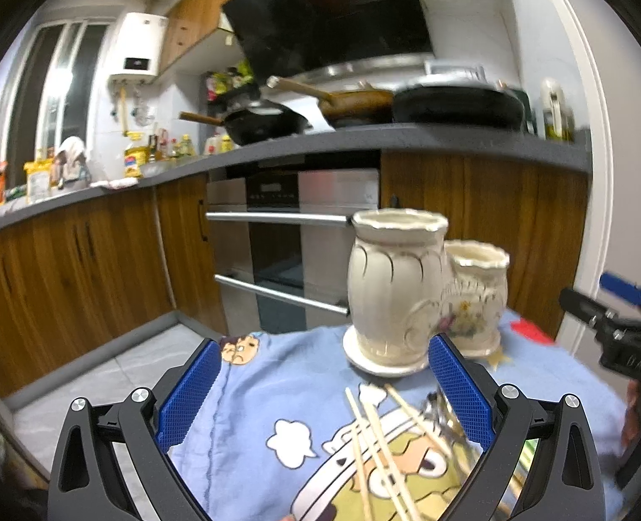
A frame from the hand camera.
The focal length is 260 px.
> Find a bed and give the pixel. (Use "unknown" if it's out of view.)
unknown
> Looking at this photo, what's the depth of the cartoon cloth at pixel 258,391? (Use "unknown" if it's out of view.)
About 21.3 cm
